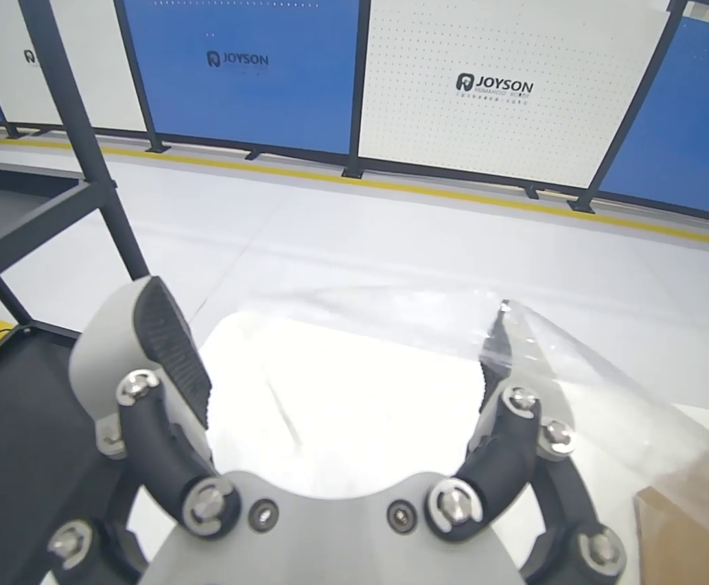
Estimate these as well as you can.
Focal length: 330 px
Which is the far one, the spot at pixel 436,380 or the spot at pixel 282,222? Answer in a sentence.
Between the spot at pixel 436,380 and the spot at pixel 282,222, the object deeper in the scene is the spot at pixel 282,222.

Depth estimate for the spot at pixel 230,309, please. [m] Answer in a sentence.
In camera coordinates, the spot at pixel 230,309 has a depth of 1.21 meters.

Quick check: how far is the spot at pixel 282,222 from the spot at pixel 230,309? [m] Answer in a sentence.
The distance of the spot at pixel 282,222 from the spot at pixel 230,309 is about 0.64 meters.

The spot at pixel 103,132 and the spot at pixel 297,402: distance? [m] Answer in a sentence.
Between the spot at pixel 103,132 and the spot at pixel 297,402, the distance is 2.97 meters.

